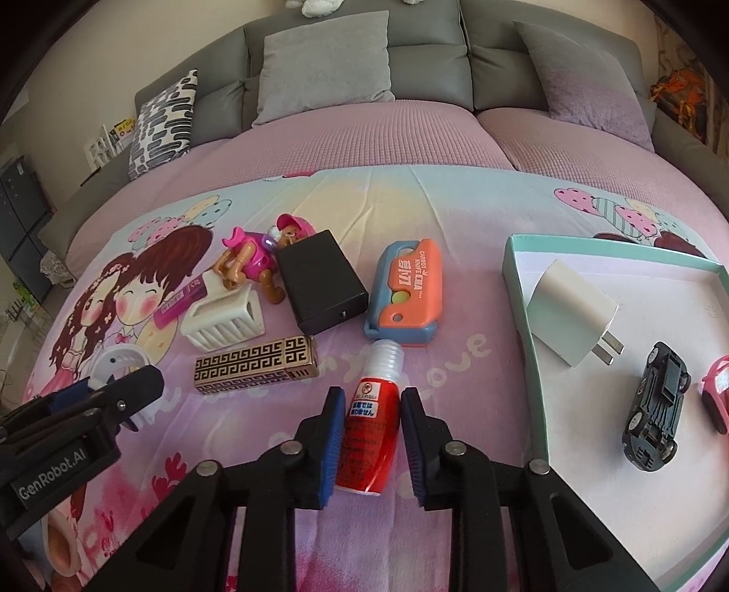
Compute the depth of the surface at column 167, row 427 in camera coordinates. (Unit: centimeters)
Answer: 14.1 centimeters or so.
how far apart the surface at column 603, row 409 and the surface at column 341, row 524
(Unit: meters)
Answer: roughly 0.148 meters
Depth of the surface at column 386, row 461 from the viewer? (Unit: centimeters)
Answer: About 10.5 centimeters.
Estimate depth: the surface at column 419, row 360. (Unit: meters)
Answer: 0.150 meters.
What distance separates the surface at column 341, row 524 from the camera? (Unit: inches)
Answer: Roughly 4.1 inches from the viewpoint.
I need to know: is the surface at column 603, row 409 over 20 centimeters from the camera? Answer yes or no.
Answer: no
